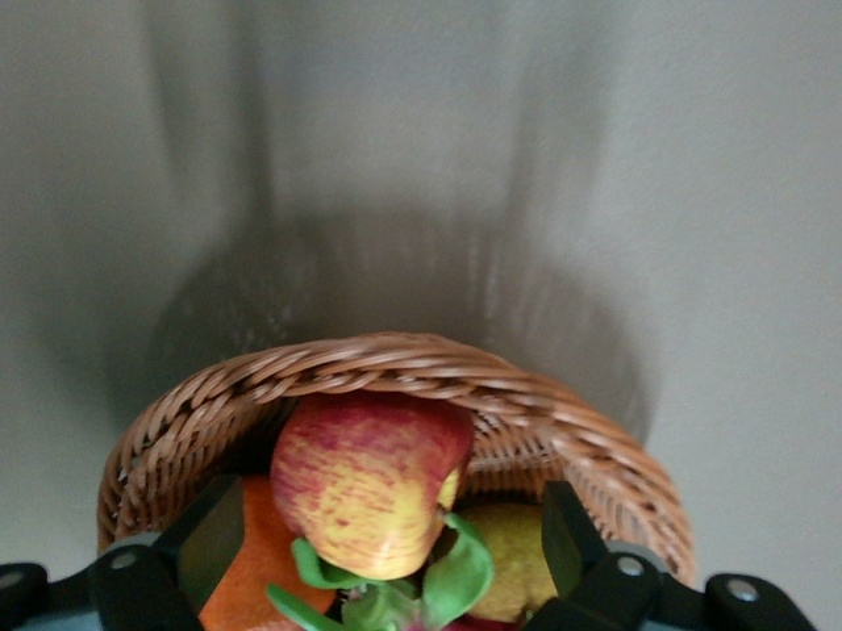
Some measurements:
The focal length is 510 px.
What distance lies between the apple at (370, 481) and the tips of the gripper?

1.5 cm

